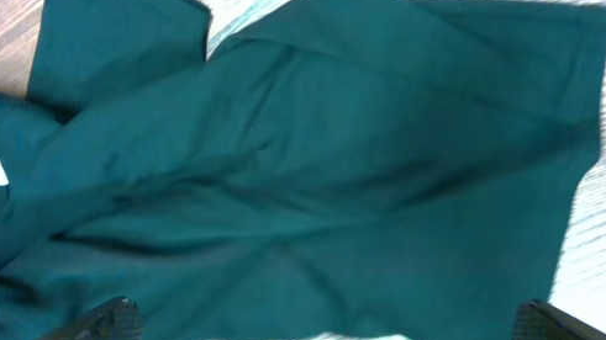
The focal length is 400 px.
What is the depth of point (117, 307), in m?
0.086
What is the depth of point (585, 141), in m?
0.310
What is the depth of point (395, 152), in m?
0.340
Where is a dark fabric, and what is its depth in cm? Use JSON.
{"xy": [306, 186], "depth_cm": 36.2}
